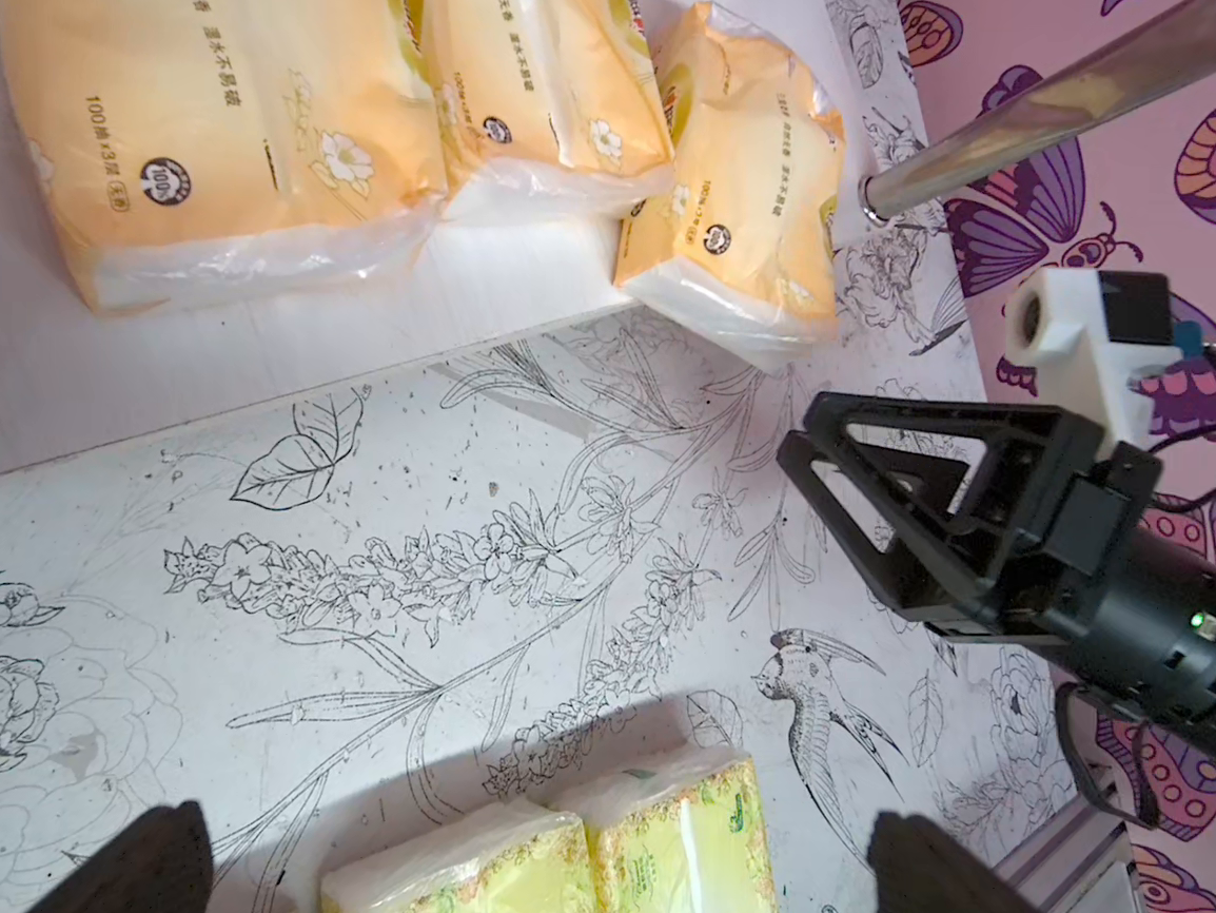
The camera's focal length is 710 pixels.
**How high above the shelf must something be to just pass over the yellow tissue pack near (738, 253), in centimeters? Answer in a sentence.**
The top of the yellow tissue pack near (738, 253) is 5.0 centimeters above the shelf.

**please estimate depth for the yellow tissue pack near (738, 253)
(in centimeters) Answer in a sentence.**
The distance from the camera to the yellow tissue pack near (738, 253) is 29.3 centimeters.

